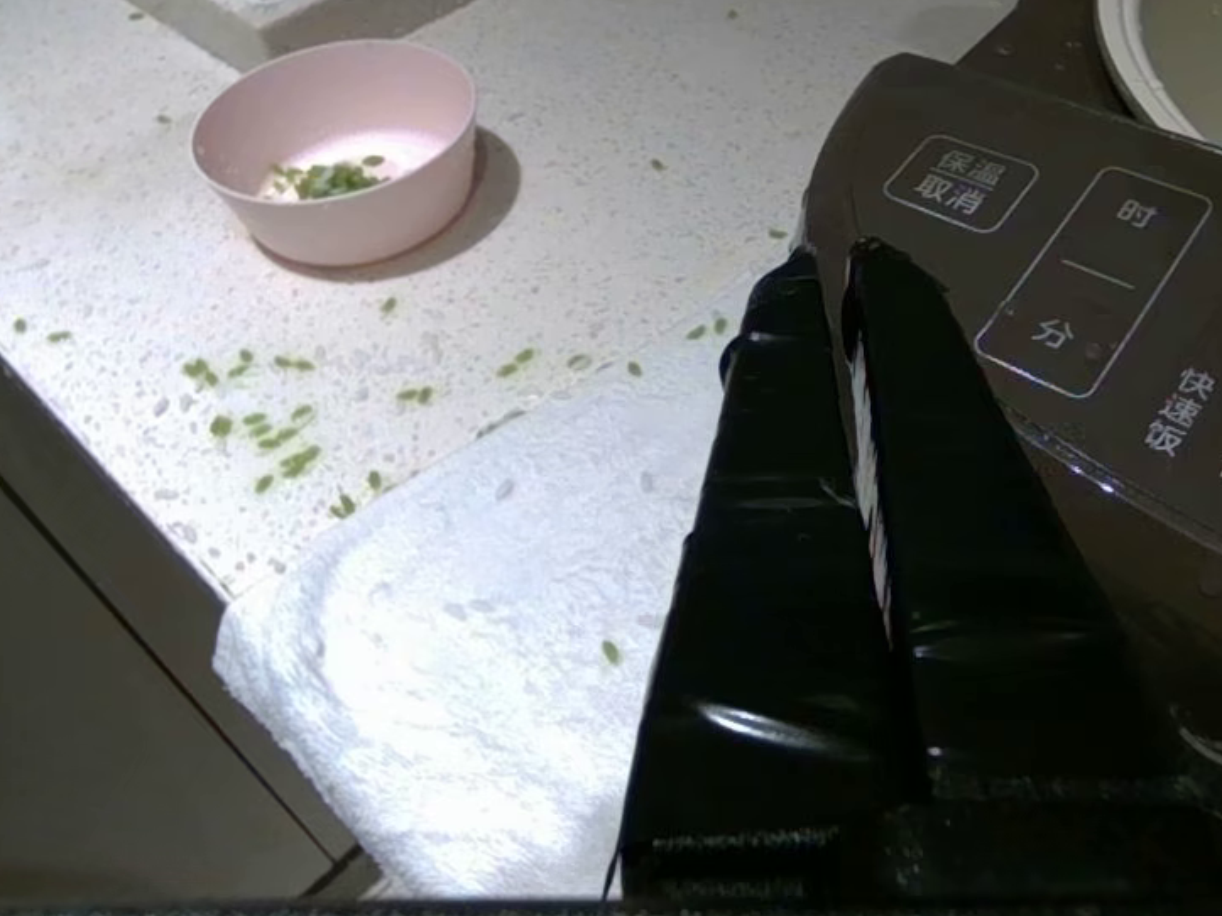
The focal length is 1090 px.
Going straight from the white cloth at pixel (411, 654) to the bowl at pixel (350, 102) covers 284 mm.
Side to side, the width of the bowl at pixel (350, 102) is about 118 mm.
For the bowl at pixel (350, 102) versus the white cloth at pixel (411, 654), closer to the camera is the white cloth.
